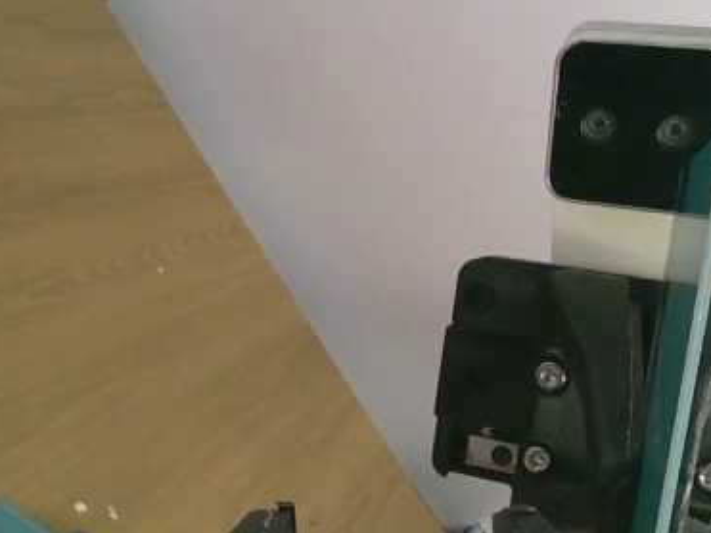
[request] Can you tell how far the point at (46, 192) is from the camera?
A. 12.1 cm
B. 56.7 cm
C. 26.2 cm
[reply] B. 56.7 cm
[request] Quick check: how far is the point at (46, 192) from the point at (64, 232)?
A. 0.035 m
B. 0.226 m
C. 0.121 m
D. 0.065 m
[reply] A. 0.035 m
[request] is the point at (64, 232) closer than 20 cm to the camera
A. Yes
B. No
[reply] B. No
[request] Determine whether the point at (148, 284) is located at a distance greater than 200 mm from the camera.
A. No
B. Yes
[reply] B. Yes
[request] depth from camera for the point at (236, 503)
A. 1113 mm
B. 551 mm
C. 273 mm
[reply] B. 551 mm
